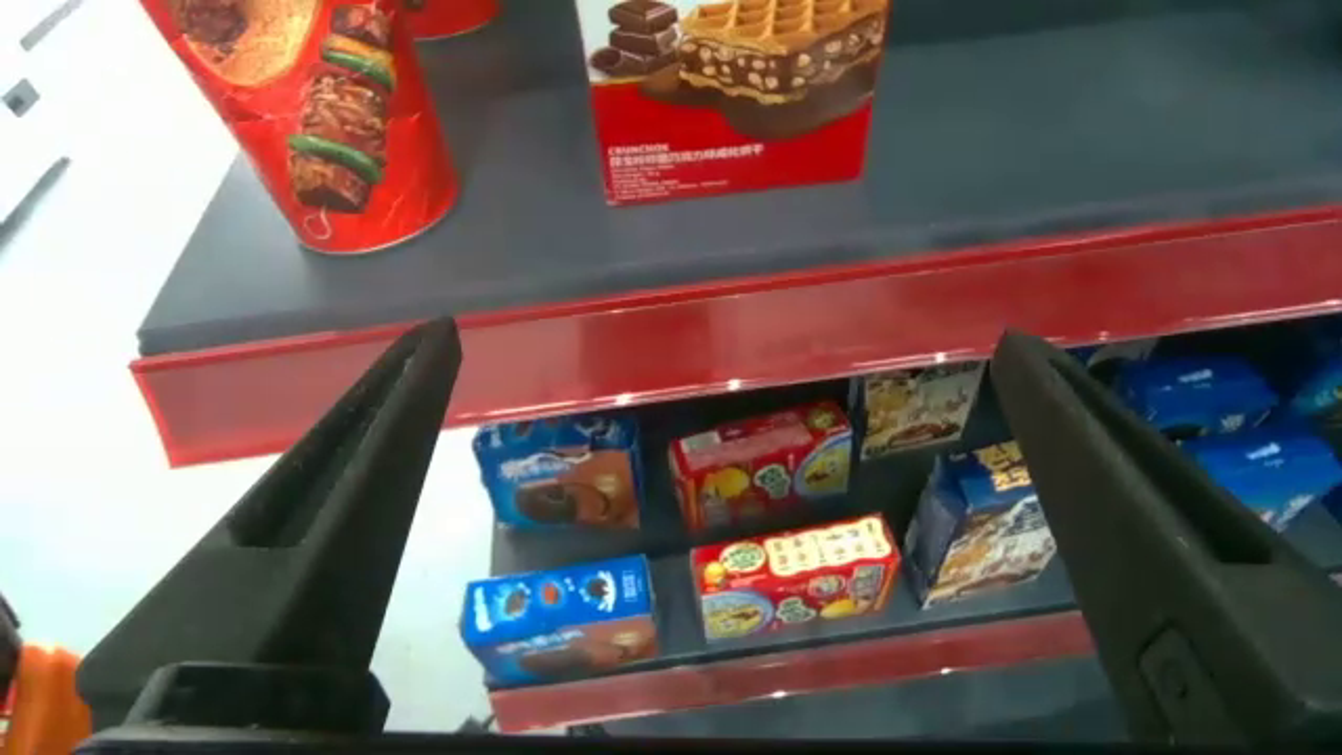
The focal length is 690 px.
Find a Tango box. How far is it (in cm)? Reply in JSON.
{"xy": [734, 80], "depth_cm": 22.5}
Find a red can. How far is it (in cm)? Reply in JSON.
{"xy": [305, 66], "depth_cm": 20.9}
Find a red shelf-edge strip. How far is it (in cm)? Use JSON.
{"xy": [686, 342], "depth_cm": 23.9}
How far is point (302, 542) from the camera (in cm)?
7.9
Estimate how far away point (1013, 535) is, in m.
0.482
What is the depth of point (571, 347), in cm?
23.6
